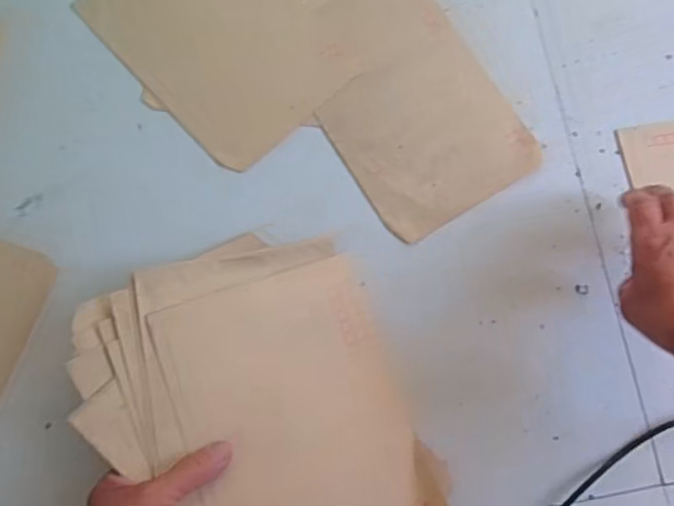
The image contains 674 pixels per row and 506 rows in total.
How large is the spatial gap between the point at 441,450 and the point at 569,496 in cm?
10.4

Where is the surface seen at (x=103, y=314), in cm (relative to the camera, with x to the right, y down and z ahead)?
(-17.3, 4.5, 46.6)

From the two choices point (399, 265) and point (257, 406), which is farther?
point (399, 265)

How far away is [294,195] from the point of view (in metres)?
0.527

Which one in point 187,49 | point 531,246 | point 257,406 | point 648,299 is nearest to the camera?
point 648,299

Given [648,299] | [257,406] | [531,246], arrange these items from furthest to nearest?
[531,246] > [257,406] > [648,299]

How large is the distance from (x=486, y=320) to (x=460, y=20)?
282 millimetres

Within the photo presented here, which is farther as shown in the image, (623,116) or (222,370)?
(623,116)

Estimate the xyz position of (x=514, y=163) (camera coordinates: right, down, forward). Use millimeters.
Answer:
(157, -79, 520)

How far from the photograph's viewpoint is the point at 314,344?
0.483 metres

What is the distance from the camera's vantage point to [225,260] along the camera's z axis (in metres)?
0.495

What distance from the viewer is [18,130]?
0.560 m

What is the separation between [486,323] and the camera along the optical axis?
494 mm

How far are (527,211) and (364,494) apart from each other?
0.864 ft

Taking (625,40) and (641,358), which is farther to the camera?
(625,40)

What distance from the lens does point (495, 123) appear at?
530mm

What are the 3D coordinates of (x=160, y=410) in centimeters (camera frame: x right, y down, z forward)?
(-12.3, 11.0, 44.0)

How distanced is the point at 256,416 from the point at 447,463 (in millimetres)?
152

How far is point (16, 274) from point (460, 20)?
60.4 cm

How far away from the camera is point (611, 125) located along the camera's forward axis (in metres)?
0.525

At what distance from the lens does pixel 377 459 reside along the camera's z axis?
464 millimetres

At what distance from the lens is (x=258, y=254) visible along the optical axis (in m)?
0.503

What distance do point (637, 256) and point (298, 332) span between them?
25.8 centimetres
